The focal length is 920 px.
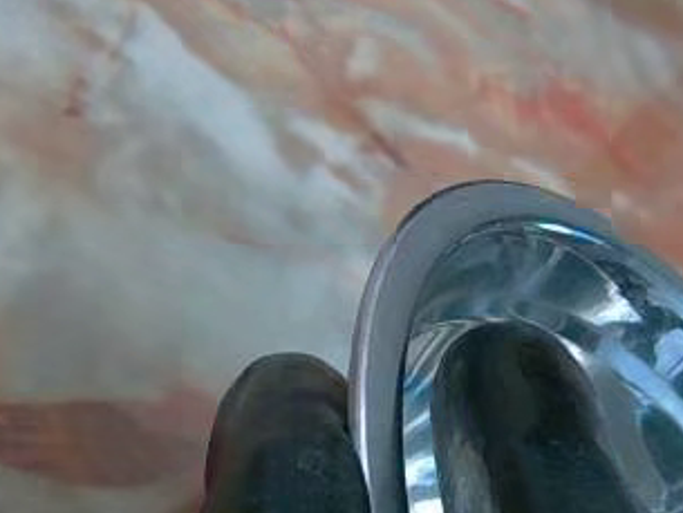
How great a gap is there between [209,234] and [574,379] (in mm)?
110

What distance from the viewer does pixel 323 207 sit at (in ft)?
0.690

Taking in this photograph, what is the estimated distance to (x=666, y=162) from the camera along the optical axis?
31.7cm

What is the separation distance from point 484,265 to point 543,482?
69 millimetres

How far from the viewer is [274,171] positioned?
0.210m

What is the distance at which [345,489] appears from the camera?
0.069 meters

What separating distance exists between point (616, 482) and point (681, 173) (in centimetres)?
26.9

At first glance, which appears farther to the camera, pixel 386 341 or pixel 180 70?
pixel 180 70

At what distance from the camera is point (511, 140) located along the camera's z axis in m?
0.273

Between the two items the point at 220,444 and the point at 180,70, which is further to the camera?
the point at 180,70

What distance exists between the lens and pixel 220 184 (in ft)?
0.649

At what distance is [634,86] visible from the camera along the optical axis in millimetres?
344

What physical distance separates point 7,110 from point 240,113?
5.5 cm

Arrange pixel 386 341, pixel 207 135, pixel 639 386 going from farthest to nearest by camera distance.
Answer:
1. pixel 207 135
2. pixel 639 386
3. pixel 386 341

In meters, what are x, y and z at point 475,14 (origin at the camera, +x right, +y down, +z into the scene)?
(0.045, -0.080, 0.314)

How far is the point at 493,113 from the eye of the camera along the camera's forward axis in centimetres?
27.7

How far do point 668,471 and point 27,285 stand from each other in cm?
12.4

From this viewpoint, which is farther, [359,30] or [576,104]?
[576,104]

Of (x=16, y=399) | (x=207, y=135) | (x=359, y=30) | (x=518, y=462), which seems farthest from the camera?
(x=359, y=30)

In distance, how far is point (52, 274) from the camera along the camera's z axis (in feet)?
0.527

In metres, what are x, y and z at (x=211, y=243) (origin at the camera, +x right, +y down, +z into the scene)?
(-0.026, -0.002, 0.185)

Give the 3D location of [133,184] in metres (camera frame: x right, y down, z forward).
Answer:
(-0.042, -0.014, 0.185)

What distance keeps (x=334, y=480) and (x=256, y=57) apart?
7.04 inches
